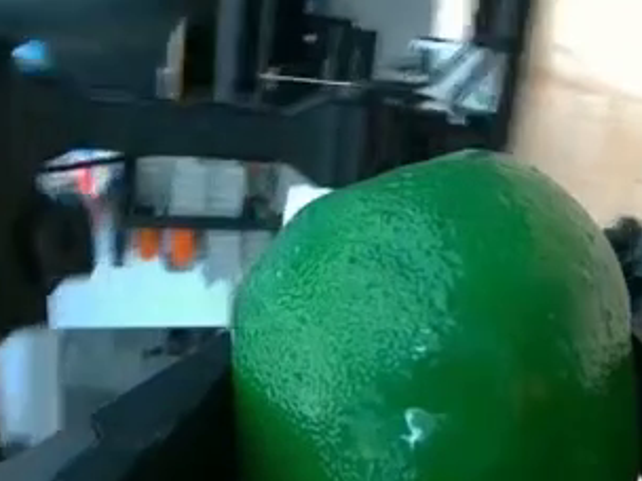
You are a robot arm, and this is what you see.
Q: Guess how far the surface at <72, 13> is from the lens. Round it. Tell me briefly.
A: Estimated at 13 centimeters.
Q: Between the surface at <170, 475> and the surface at <167, 233>, which is further from where the shot was taken? Tell me briefly.
A: Probably the surface at <167, 233>.
Q: Determine whether the surface at <294, 460> or the surface at <265, 64> is closer to the camera. Tell me briefly.
A: the surface at <294, 460>
Q: What distance separates the surface at <265, 64> from the surface at <72, 13>? Round it. Tell me briefly.
A: Around 398 centimeters, point to point.
Q: Less than 3.7 centimeters from the camera: is that where the surface at <554, 315> is? Yes or no?
A: no
